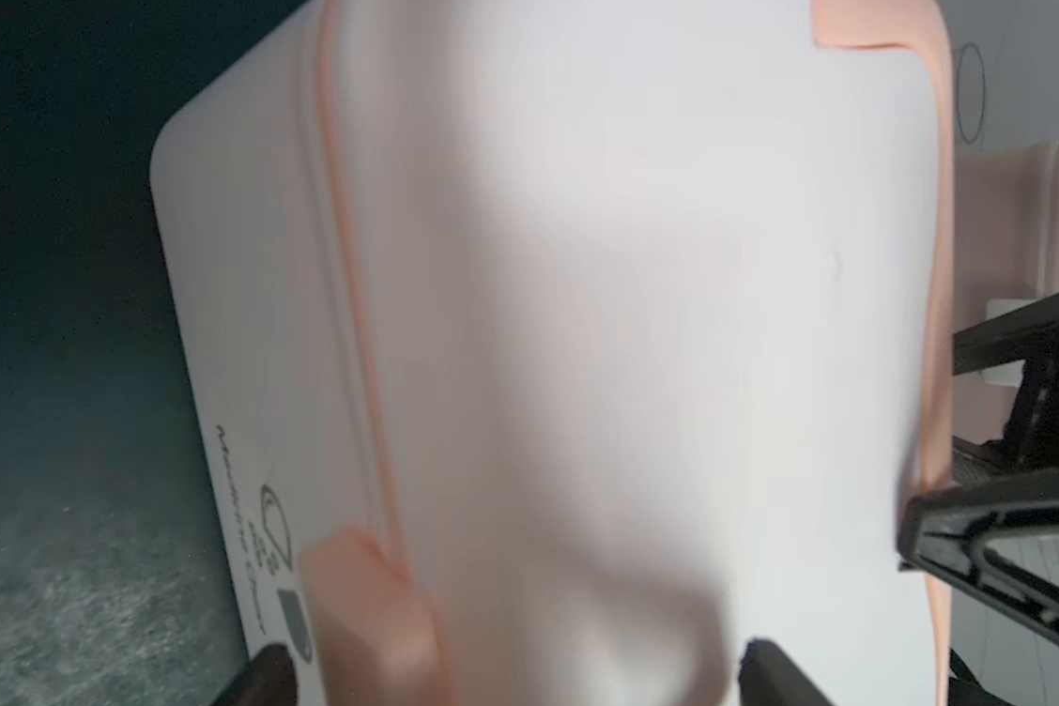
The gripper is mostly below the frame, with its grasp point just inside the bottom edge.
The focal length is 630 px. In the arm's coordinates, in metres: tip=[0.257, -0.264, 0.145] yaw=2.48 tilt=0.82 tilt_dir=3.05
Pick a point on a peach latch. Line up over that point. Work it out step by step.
Peach latch: at (375, 635)
Spot straight below the gripper: (519, 690)
Error right in the image ≈ -0.020 m
Error up in the image ≈ 0.012 m
Image right, in the arm's axes = (cos(yaw), sin(yaw)) = (cos(2.48), sin(2.48)) = (-0.789, 0.614)
Image up, in the arm's axes = (-sin(yaw), cos(yaw)) = (-0.614, -0.789)
Move = error right · image right + error up · image up = -0.020 · (-0.789, 0.614) + 0.012 · (-0.614, -0.789) = (0.008, -0.022) m
Goal = tip + move = (0.257, -0.264) + (0.008, -0.022) = (0.265, -0.286) m
Length of the move = √(0.008² + (-0.022)²) = 0.023 m
Lined up already (within 0.02 m)? 0.023 ≥ 0.02, so no
